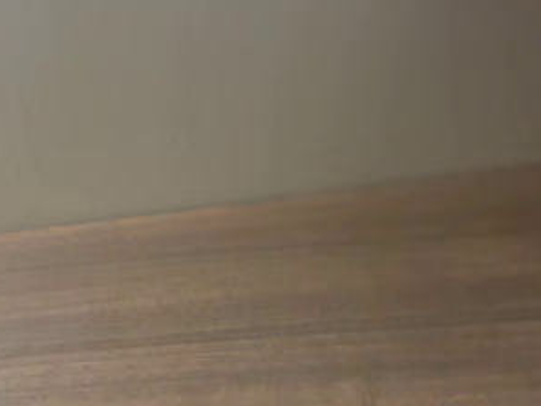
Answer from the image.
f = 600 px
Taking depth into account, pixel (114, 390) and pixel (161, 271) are 15.4 centimetres apart.
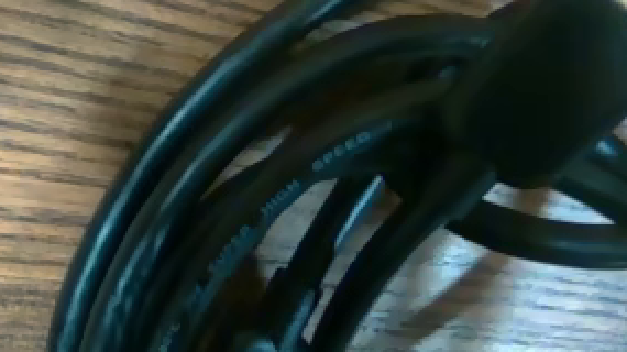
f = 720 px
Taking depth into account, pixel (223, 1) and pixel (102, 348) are 4.9 centimetres apart.
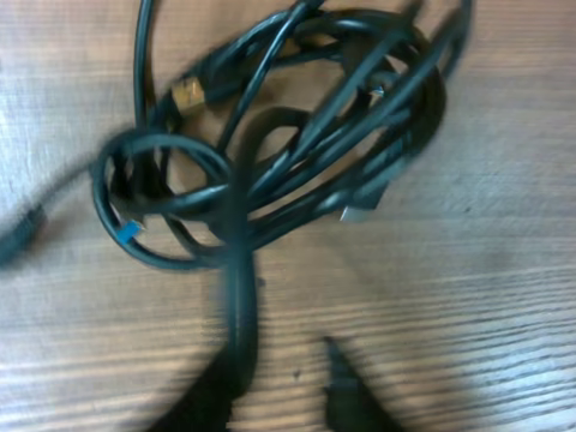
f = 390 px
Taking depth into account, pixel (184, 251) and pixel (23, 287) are 8.1 centimetres apart.
